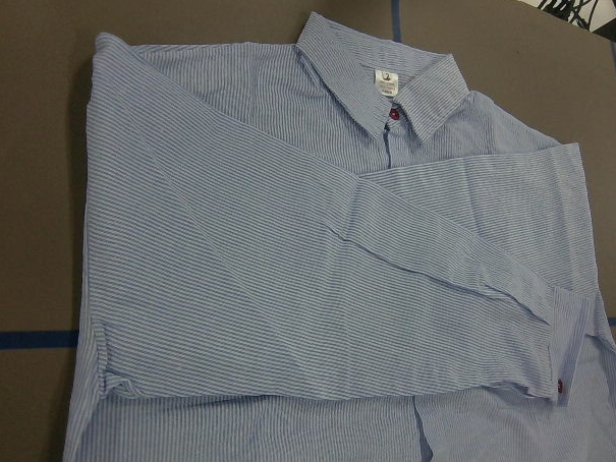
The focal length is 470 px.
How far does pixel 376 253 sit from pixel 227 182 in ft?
0.45

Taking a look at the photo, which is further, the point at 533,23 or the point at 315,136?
the point at 533,23

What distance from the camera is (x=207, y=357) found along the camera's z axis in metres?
0.31

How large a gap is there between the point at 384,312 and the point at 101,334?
0.21 meters

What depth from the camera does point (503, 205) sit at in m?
0.49

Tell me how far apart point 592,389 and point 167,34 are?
0.53 m

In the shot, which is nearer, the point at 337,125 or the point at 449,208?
the point at 337,125

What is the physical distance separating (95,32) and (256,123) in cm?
12.9

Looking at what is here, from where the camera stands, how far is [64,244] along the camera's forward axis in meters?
0.29

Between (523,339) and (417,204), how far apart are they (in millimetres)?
168

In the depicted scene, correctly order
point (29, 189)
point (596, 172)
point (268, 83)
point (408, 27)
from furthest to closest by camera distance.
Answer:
1. point (596, 172)
2. point (408, 27)
3. point (268, 83)
4. point (29, 189)

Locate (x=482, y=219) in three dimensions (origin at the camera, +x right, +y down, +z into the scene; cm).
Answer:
(17.3, -1.2, 46.9)

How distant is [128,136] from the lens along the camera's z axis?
32.6cm

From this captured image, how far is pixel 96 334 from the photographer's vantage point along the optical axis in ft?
0.95

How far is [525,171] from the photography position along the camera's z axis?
1.700ft

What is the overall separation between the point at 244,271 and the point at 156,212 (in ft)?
0.24

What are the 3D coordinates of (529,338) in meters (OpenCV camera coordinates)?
(0.215, 0.104, 0.458)

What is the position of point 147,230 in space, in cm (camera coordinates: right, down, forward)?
(-10.8, 0.0, 31.7)

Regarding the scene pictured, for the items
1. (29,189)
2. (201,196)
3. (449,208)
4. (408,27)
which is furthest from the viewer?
(408,27)

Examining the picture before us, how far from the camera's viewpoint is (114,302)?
29.7cm

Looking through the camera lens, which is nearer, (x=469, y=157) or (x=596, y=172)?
(x=469, y=157)

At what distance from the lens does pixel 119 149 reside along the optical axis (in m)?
0.32

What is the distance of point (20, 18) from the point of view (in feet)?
1.02
